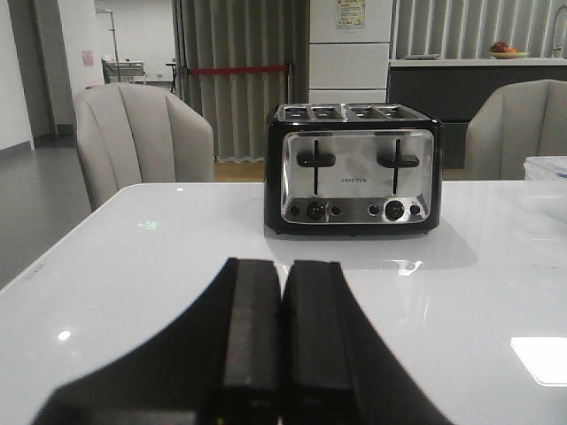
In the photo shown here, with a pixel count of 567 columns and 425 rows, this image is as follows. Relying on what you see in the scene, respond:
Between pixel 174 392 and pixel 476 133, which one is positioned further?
pixel 476 133

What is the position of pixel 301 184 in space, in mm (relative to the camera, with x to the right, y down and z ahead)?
(25, -12, 625)

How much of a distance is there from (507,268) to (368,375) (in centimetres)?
56.0

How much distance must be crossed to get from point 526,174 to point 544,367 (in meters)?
0.496

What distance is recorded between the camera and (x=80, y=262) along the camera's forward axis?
1.931ft

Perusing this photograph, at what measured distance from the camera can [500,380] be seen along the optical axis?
1.217 feet

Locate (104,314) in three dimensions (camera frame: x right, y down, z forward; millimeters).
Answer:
(-192, 131, 469)

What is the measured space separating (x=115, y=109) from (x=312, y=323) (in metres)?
1.526

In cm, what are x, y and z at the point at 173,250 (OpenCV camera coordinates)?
(-15.9, 8.2, 62.2)

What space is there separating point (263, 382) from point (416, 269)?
518 mm

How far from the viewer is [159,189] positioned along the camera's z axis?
888mm

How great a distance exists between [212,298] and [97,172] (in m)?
1.354

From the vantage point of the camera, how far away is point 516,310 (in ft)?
1.543

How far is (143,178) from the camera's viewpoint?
1542mm

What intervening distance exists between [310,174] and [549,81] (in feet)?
4.613

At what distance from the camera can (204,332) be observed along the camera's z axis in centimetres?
8.3

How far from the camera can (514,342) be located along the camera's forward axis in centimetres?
41.8

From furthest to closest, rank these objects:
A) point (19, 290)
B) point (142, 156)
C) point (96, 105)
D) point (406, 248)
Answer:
point (142, 156), point (96, 105), point (406, 248), point (19, 290)

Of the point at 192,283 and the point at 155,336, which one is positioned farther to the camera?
the point at 192,283

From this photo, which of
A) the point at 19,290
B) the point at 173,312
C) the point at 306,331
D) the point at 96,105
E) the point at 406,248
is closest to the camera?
the point at 306,331

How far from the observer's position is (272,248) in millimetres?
622

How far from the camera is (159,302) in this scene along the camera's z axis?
49.1cm

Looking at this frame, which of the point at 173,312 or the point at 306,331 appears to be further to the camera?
the point at 173,312
